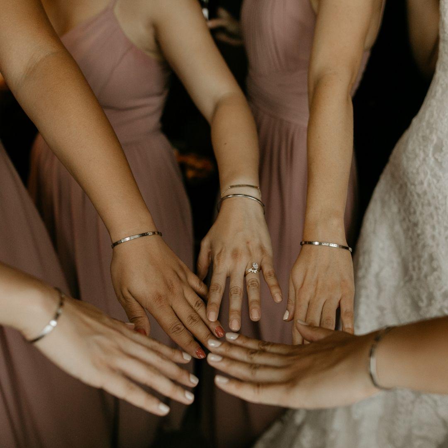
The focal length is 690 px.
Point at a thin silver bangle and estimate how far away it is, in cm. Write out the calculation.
Location: (374, 358)
Opposite edges: (375, 386), (380, 330)
Apparent span = sqrt((380 - 375)^2 + (386 - 330)^2) = 56 px
True span: about 5.8 cm
Distance = focal length * true span / apparent span = 690 * 5.8 / 56 = 71.5 cm
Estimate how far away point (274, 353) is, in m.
0.785
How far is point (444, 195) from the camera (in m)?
0.888
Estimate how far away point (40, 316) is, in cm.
72.3
